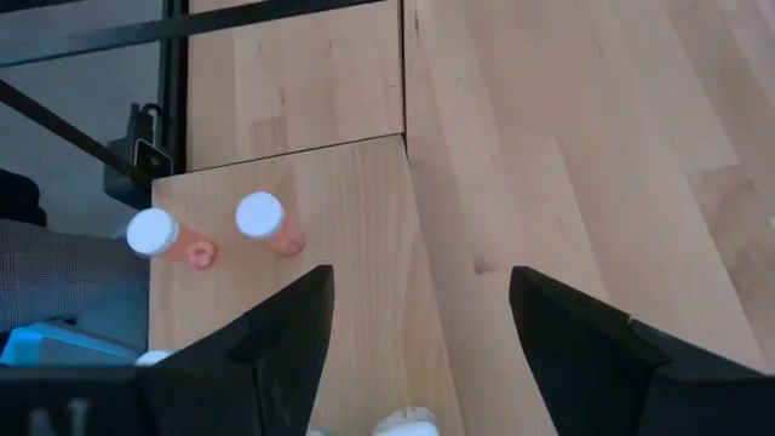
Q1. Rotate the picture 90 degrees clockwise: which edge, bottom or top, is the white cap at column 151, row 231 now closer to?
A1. top

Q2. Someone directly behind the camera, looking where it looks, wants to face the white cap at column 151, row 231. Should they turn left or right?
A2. left

